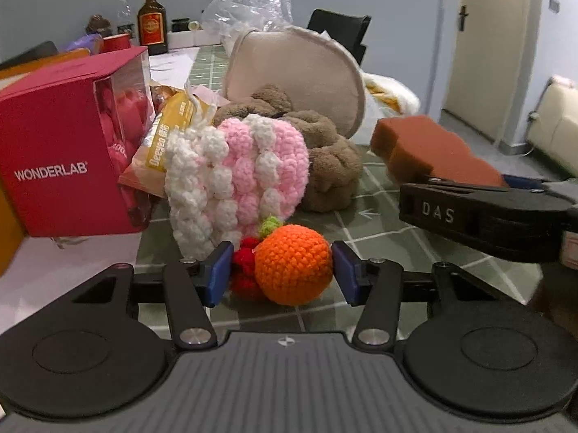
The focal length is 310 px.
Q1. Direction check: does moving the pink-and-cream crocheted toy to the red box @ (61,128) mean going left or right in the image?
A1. left

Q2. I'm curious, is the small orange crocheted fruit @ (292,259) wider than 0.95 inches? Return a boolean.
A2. true

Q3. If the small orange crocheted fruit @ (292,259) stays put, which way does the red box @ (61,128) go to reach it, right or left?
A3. right

